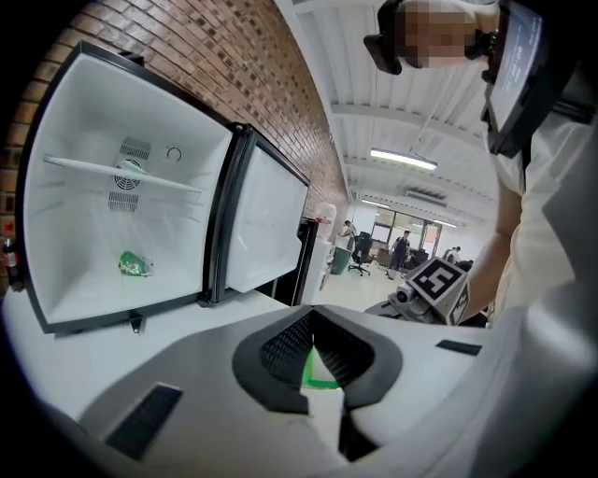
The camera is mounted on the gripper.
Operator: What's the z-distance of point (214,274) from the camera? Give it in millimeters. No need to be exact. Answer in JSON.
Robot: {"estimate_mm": 299}
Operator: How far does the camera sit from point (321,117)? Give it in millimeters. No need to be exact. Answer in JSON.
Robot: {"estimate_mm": 1426}
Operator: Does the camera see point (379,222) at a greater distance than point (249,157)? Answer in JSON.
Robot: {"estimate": true}
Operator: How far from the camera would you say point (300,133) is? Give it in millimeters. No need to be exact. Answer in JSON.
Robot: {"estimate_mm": 1160}
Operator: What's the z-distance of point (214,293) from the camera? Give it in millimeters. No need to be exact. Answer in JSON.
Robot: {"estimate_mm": 305}
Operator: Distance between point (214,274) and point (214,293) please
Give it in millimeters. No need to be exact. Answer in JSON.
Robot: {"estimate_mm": 54}
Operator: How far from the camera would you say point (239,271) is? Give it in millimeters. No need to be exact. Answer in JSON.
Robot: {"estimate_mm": 335}
